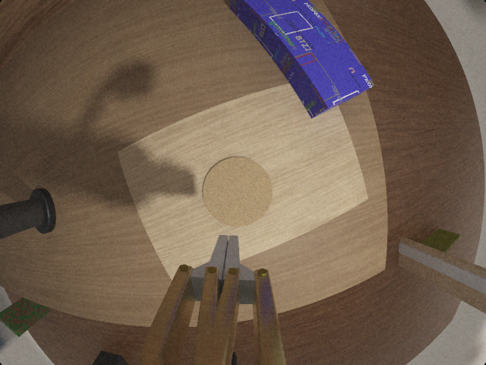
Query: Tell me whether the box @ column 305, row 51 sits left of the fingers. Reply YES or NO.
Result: NO.
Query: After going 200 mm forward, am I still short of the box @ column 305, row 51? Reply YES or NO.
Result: NO.
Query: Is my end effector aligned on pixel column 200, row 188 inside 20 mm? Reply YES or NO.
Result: NO.
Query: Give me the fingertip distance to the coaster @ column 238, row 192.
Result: 118 mm.
